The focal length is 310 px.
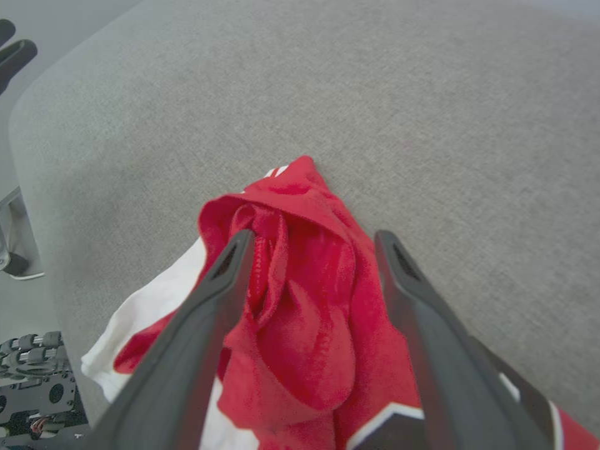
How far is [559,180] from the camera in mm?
166

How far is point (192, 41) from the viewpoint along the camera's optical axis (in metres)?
0.347

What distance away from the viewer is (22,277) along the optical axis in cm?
76.6

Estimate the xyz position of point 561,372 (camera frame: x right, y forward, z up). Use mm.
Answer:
(114, 126, -65)

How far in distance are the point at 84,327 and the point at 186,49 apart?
11.75 inches

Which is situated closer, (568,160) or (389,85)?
(568,160)

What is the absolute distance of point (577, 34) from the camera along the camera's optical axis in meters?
0.229

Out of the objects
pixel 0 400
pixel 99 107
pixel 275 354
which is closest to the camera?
pixel 275 354

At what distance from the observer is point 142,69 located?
1.125ft

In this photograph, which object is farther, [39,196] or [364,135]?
[39,196]

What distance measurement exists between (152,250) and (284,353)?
5.50 inches

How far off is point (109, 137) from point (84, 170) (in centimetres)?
3.9

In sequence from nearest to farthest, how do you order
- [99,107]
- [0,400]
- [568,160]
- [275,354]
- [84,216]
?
[275,354], [568,160], [84,216], [99,107], [0,400]

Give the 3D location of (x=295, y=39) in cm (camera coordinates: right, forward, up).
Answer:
(-0.5, 30.0, 18.5)

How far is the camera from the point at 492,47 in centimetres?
23.5

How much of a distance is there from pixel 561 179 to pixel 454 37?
0.532 feet

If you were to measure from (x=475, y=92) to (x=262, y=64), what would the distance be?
7.41 inches

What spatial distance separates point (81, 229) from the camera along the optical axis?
0.257 m

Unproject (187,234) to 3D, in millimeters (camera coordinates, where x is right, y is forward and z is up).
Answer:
(-79, 216, -6)

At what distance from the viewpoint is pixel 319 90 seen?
250 millimetres

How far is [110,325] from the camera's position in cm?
18.1

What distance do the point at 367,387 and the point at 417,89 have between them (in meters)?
0.209

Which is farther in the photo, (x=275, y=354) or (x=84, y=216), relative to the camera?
(x=84, y=216)
